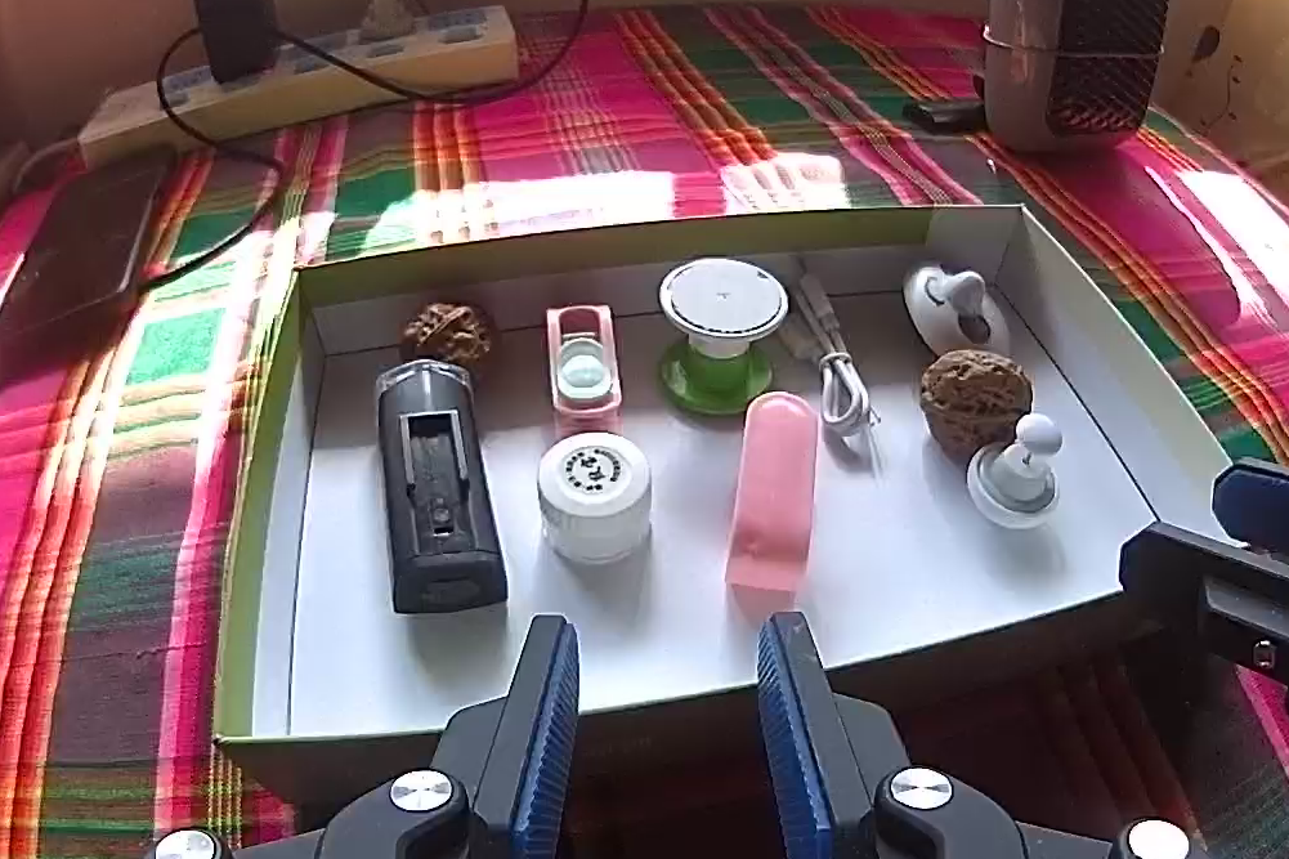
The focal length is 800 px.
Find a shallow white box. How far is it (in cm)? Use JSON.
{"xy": [1090, 361], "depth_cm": 22.7}
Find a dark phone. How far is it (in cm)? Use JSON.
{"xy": [85, 256], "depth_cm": 26.7}
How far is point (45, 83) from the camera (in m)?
0.395
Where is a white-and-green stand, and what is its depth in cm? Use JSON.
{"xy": [720, 332], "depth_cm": 20.2}
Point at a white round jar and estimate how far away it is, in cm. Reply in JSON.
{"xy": [594, 493], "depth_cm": 18.1}
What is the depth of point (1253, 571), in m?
0.108
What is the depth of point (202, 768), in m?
0.149
